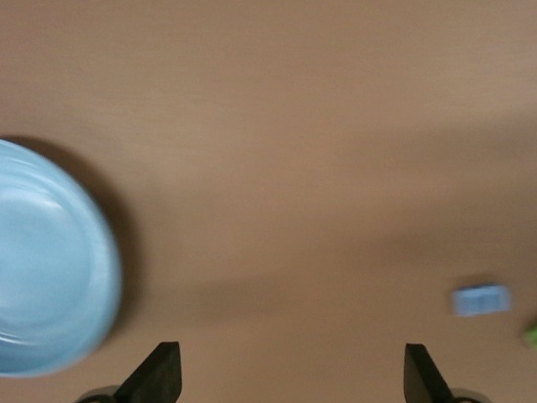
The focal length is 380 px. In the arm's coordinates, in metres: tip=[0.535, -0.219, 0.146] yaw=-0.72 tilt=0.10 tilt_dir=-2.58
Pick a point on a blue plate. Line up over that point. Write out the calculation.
Blue plate: at (60, 258)
Going straight down, the gripper lands at: (309, 262)
Error right in the image ≈ -0.209 m
Error up in the image ≈ 0.007 m
Image right, in the arm's axes = (cos(yaw), sin(yaw)) = (cos(-0.72), sin(-0.72)) = (0.752, -0.659)
Image up, in the arm's axes = (-sin(yaw), cos(yaw)) = (0.659, 0.752)
Move = error right · image right + error up · image up = -0.209 · (0.752, -0.659) + 0.007 · (0.659, 0.752) = (-0.153, 0.143) m
New position = tip + move = (0.535, -0.219) + (-0.153, 0.143) = (0.382, -0.076) m
Distance to move = √((-0.153)² + 0.143²) = 0.209 m
Lined up before the move (within 0.02 m)? 0.209 ≥ 0.02, so no
